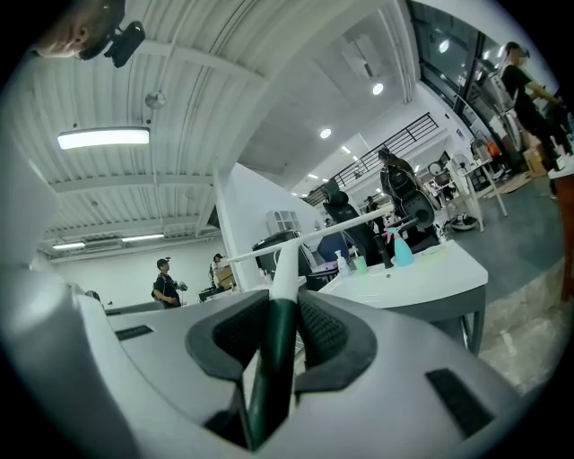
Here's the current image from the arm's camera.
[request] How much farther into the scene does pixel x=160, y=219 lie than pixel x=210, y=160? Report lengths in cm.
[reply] 64 cm.
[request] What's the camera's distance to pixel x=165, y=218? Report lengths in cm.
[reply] 282 cm.
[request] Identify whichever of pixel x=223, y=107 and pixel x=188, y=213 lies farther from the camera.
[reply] Pixel x=188, y=213.
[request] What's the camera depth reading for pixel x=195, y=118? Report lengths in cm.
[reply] 122 cm.
